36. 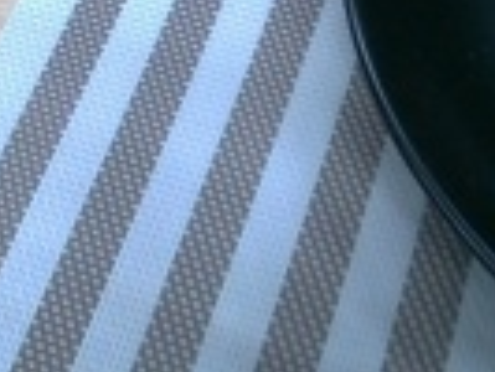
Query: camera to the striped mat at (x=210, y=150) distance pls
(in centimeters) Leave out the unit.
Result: 17.6
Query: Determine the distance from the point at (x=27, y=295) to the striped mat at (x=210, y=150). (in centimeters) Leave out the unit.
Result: 4.9
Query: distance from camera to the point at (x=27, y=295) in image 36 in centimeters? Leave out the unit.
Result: 16.4
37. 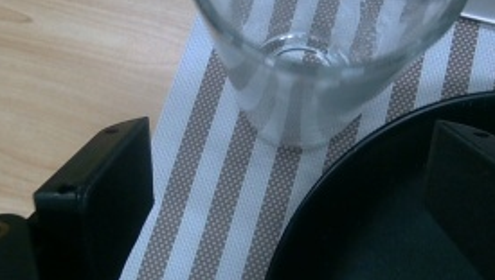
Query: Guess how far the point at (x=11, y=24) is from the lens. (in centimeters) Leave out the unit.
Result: 20.9
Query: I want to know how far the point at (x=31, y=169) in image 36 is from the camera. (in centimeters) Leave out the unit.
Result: 17.6
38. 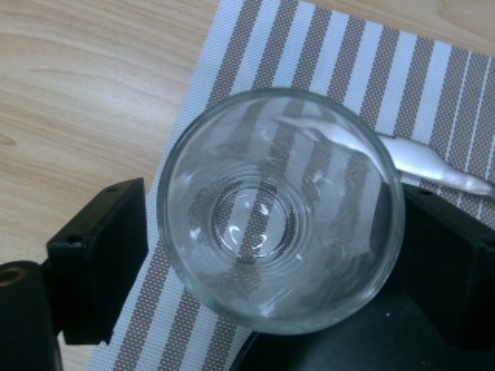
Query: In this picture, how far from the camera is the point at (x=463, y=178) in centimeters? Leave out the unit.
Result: 20.1
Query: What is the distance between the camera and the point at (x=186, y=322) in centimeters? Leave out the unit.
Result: 18.2
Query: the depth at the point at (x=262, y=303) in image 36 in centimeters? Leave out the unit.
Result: 16.2
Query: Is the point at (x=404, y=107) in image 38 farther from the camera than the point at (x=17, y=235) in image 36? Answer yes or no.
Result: Yes
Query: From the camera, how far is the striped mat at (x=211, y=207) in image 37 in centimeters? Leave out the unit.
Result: 18.3
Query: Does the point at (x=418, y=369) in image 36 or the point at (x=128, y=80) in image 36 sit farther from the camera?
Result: point at (x=128, y=80) in image 36
